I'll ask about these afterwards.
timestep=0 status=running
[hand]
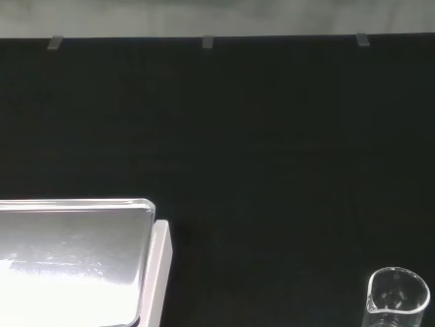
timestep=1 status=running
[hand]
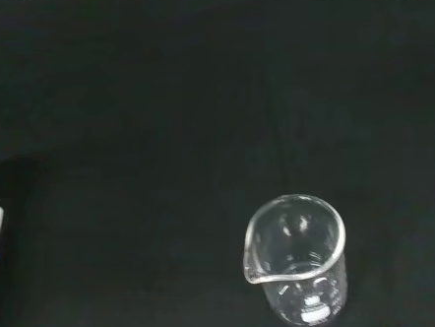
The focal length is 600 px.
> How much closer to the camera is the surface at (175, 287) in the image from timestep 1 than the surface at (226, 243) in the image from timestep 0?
27.2 cm.
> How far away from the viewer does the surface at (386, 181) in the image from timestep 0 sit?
75.8 cm.
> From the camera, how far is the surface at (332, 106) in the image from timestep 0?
89.4 cm.
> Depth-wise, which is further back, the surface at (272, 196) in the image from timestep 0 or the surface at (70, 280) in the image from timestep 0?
The surface at (272, 196) in the image from timestep 0.
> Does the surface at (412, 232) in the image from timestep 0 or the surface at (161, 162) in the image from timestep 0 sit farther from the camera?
The surface at (161, 162) in the image from timestep 0.
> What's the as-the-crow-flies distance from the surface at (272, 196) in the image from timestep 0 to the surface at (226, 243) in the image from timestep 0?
9.6 cm.
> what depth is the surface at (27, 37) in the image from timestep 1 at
61.3 cm.
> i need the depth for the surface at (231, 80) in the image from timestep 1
51.9 cm.
